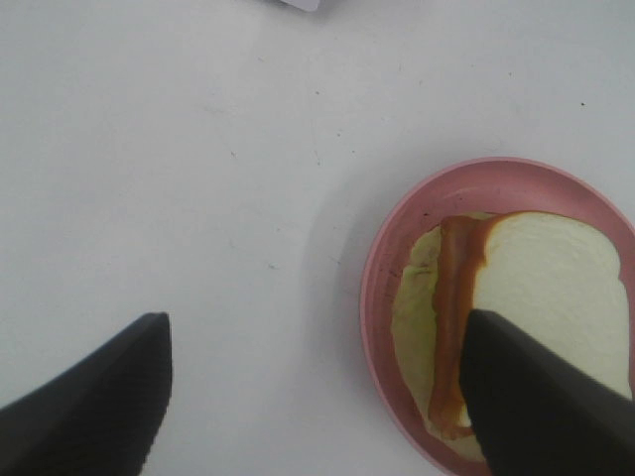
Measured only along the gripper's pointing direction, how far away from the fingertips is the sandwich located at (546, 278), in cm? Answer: 16 centimetres
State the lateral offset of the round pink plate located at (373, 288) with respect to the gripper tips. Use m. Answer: right: 0.04 metres
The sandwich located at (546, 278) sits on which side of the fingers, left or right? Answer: right
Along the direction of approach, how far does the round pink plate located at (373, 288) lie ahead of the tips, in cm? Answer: 18 centimetres
